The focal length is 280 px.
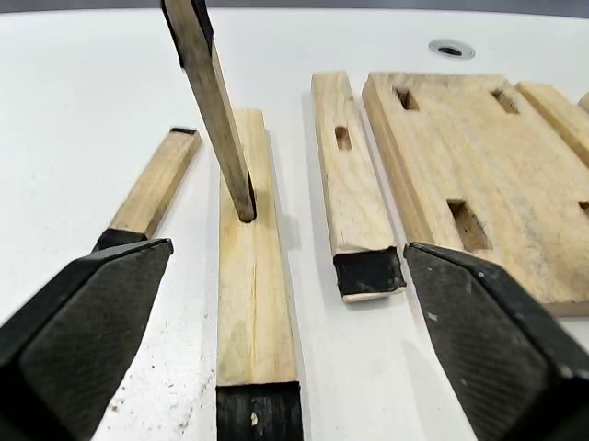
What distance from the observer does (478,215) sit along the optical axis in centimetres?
17.1

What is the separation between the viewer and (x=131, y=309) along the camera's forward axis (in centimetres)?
7.6

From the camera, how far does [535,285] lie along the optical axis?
0.478 feet

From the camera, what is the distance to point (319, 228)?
19.1cm

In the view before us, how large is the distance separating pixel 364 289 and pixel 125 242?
13.7 centimetres

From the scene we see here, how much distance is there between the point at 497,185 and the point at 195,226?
205 millimetres

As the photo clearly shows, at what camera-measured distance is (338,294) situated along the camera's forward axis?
166 millimetres

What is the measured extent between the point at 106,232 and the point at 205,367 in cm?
9.8

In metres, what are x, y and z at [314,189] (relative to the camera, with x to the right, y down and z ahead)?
(0.014, -0.035, 0.211)

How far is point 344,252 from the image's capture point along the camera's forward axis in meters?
0.16

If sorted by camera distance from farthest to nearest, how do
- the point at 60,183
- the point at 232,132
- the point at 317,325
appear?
the point at 60,183 → the point at 317,325 → the point at 232,132

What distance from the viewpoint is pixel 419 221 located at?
173 mm

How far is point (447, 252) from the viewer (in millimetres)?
81

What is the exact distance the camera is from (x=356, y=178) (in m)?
0.19

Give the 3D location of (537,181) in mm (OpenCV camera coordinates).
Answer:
(165, -37, 190)

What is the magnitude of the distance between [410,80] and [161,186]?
9.34 inches

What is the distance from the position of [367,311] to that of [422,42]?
1.223 feet

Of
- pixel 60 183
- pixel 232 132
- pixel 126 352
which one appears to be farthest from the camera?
pixel 60 183

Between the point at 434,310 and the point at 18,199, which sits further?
the point at 18,199

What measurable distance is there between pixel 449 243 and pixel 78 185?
25.5 centimetres

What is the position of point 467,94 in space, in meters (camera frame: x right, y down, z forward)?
(0.154, -0.127, 0.250)

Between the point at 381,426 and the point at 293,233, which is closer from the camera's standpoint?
the point at 381,426
